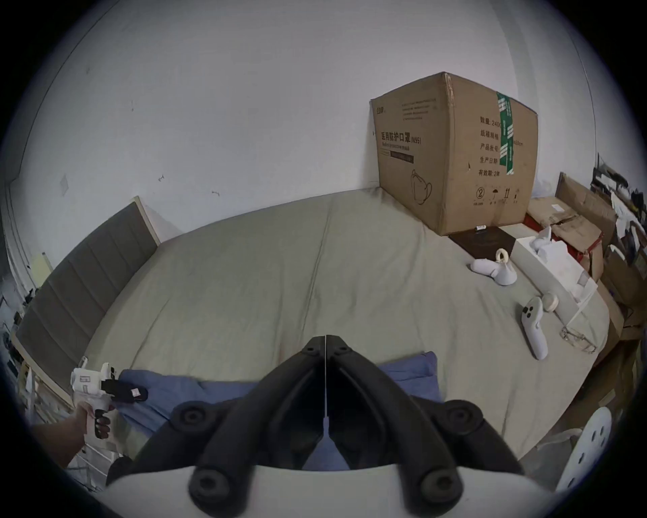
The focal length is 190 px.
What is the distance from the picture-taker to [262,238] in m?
0.70

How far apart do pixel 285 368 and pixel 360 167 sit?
1069 millimetres

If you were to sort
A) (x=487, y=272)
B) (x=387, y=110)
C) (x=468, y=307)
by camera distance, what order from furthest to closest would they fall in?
(x=387, y=110) → (x=487, y=272) → (x=468, y=307)

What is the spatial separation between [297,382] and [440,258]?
50.5 centimetres

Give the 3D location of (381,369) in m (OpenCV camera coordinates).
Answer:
(0.093, 0.175, 0.264)

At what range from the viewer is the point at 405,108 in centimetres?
50.2

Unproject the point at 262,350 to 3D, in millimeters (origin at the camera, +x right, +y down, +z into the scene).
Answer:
(-116, 173, 324)

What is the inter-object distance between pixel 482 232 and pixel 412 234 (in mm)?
269

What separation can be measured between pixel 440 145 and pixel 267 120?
31.34 inches

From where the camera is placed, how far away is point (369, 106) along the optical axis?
768 mm

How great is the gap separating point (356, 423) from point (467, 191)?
25.15 inches

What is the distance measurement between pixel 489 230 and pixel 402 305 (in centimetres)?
50.1

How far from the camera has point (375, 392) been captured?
57 mm

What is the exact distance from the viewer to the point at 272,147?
0.85 metres

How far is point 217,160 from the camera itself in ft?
2.75

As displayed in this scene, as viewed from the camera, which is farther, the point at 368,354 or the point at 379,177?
the point at 379,177

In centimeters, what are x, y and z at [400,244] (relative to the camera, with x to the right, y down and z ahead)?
(22.4, -4.4, 53.0)

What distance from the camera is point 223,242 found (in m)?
0.75

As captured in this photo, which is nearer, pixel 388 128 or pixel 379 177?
pixel 388 128

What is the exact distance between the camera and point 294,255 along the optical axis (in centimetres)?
56.6

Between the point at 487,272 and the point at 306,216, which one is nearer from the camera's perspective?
the point at 487,272

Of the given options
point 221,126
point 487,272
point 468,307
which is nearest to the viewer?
point 468,307

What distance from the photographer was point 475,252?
441 mm
